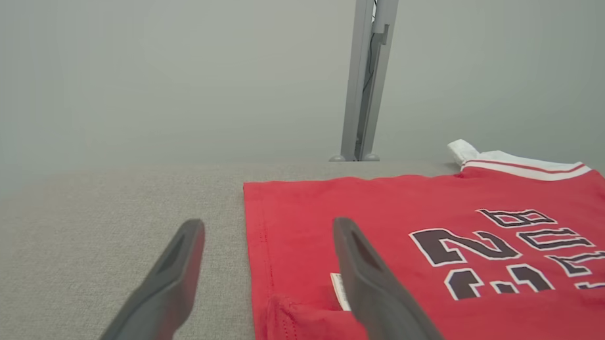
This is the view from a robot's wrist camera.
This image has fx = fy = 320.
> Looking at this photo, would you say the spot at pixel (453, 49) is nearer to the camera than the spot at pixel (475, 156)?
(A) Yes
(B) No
(B) No
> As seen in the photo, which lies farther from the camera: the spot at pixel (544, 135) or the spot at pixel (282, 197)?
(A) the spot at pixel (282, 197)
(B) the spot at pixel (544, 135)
(B) the spot at pixel (544, 135)
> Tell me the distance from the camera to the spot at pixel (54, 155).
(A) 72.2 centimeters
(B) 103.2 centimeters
(A) 72.2 centimeters
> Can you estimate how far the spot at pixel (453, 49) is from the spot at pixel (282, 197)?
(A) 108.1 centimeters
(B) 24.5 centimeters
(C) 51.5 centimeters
(C) 51.5 centimeters
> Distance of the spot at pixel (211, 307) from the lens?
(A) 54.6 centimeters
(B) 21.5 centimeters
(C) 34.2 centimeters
(B) 21.5 centimeters
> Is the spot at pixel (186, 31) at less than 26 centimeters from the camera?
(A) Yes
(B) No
(B) No
